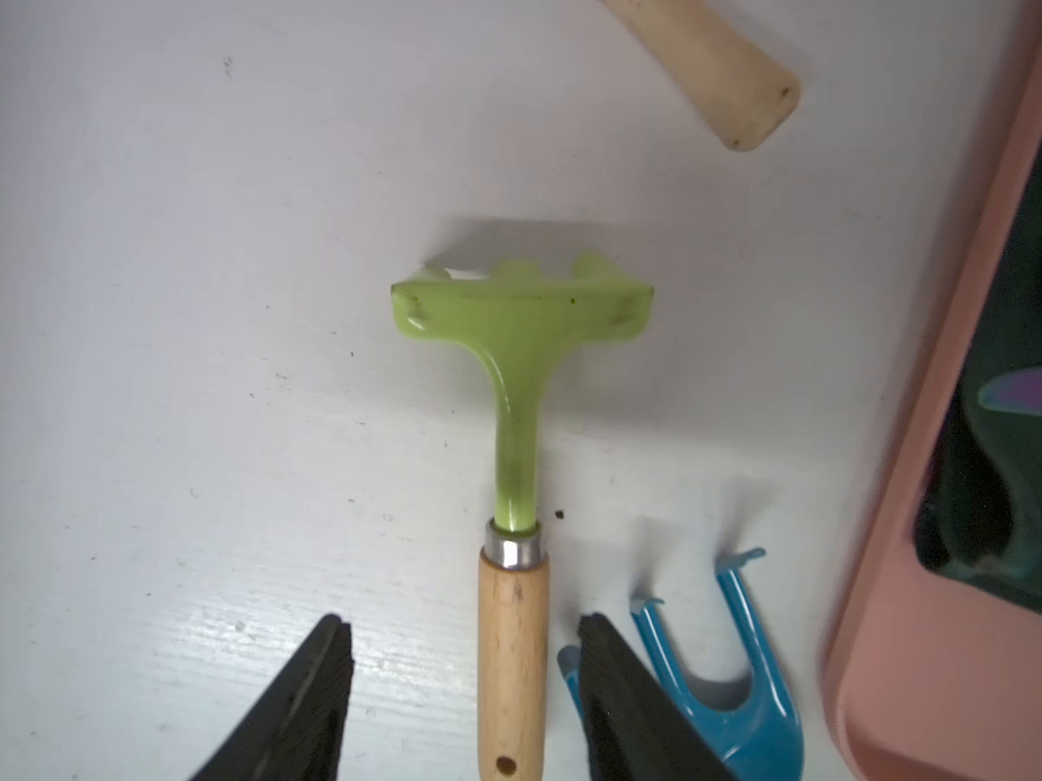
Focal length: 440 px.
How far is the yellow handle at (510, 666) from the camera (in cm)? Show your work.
True size: about 2.2 cm
Endpoints: (478, 666), (547, 667)
Apparent size = sqrt((547 - 478)^2 + (667 - 666)^2) = 69 px
Distance from the camera = focal length * true size / apparent size = 440 * 2.2 / 69 = 14.0 cm
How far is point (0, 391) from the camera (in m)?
0.160
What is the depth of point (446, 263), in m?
0.155
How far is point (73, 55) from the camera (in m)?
0.153
